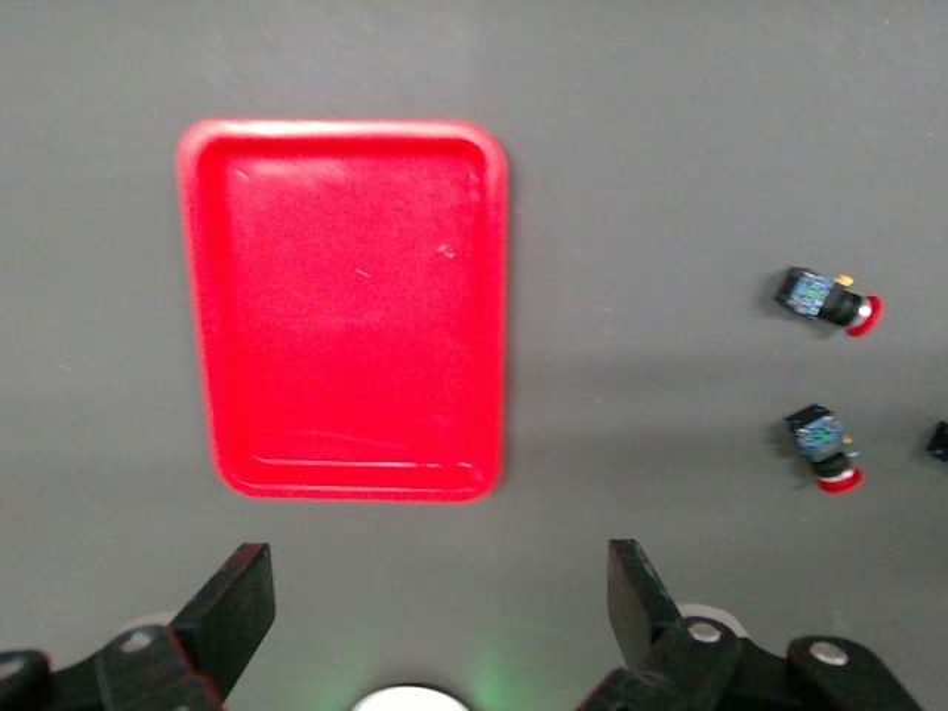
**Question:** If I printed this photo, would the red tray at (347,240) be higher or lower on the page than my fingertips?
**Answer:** Higher.

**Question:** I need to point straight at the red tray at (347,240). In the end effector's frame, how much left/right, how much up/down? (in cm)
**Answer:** 10.5 cm to the left, 13.8 cm up.

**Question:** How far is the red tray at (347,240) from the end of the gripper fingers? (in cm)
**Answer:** 39.0 cm.

